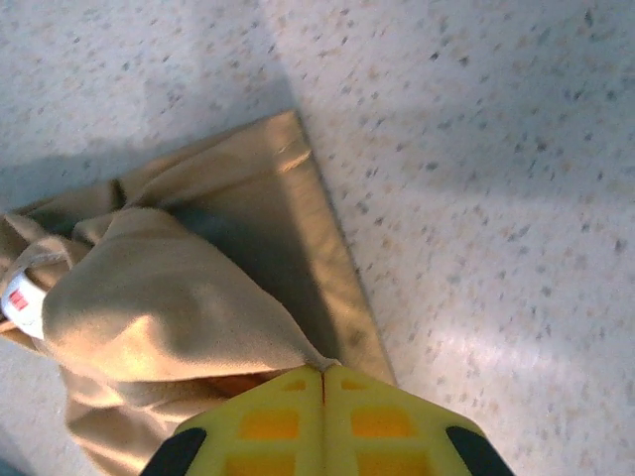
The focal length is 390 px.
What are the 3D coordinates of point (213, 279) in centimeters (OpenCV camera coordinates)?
(-3.2, 1.1, 11.7)

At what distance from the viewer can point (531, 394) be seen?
13.2 centimetres

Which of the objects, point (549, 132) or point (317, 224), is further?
point (317, 224)

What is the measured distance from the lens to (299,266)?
0.15m

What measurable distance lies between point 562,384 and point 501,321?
0.03 metres

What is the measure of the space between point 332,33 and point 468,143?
0.06 m

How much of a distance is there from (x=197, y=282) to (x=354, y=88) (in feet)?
0.26

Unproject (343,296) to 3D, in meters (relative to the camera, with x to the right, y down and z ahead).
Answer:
(0.010, 0.021, 0.151)

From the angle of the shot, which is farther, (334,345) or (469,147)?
(334,345)

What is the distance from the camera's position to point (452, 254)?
129 mm

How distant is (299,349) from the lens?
100 mm

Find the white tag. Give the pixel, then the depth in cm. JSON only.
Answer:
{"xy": [22, 297], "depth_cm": 16.8}

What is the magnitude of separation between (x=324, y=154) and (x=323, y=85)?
2.3 cm

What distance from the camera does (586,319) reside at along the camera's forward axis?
116 millimetres

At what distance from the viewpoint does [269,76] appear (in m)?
0.14

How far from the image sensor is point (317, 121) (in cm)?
13.5

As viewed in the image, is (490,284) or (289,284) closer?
(490,284)

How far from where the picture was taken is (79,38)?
0.569ft
